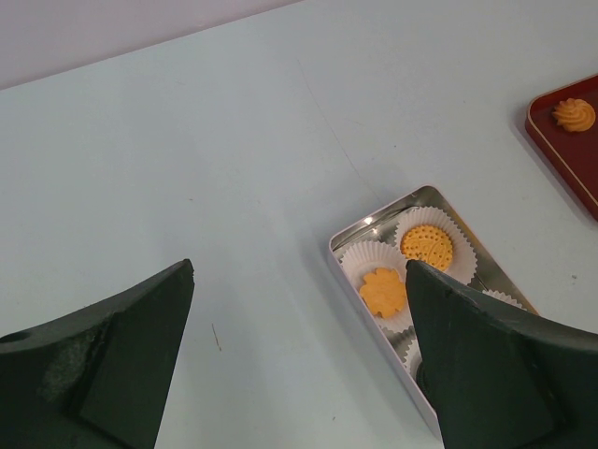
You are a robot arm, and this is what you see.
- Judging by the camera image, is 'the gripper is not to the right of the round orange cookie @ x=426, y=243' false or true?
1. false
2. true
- 2.
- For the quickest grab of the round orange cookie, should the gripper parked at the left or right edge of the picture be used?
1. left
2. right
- 2.
